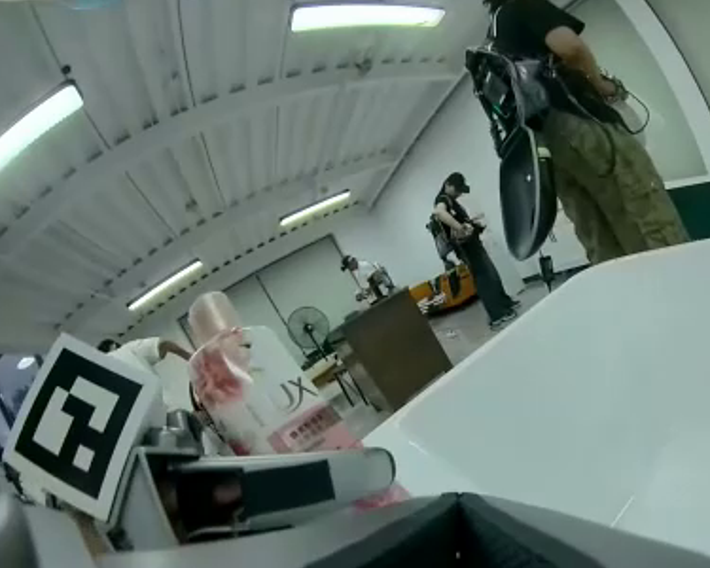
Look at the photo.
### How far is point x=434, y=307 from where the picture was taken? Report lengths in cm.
Estimated at 484.8 cm.

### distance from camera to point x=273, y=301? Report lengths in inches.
The camera is 212.2 in from point x=273, y=301.

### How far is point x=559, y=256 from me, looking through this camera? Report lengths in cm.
That's 246.6 cm.

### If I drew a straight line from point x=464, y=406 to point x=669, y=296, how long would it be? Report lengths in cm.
53.0 cm or so.

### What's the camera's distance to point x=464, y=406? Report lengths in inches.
It's about 16.9 in away.

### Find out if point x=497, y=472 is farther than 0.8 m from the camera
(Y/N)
N

